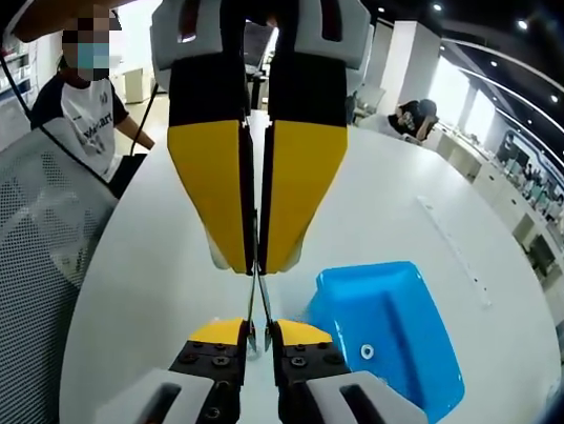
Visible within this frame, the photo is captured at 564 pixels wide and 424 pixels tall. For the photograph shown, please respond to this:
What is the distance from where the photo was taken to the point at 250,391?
0.136m

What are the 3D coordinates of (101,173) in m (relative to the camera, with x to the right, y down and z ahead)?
(-0.665, -0.155, 0.617)

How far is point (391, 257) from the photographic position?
289 millimetres

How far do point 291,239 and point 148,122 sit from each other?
3.140 m

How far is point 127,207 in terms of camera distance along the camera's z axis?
0.261 m

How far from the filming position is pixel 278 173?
0.196ft

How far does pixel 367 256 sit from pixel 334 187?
158mm

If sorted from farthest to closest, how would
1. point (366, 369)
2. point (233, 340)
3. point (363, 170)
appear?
point (363, 170) > point (366, 369) > point (233, 340)

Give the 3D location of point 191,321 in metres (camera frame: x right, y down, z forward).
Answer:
(-0.081, 0.100, 0.173)

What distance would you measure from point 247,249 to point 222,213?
0.015 m

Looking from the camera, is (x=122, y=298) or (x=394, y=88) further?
(x=394, y=88)

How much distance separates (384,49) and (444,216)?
14.473 feet

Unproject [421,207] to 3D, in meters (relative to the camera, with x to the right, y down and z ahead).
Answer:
(0.311, -0.012, 0.425)

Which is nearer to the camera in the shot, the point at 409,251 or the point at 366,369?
the point at 366,369

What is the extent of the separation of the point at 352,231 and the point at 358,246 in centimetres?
2.8

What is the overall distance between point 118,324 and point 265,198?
0.200 meters

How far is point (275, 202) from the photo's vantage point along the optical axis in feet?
0.204

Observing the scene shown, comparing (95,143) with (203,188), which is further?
(95,143)

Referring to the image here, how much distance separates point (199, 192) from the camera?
0.194 feet

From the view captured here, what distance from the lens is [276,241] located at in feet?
0.217

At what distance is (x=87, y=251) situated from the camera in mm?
199

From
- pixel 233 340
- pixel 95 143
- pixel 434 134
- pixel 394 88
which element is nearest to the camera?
pixel 233 340

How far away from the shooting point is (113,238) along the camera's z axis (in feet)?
0.711
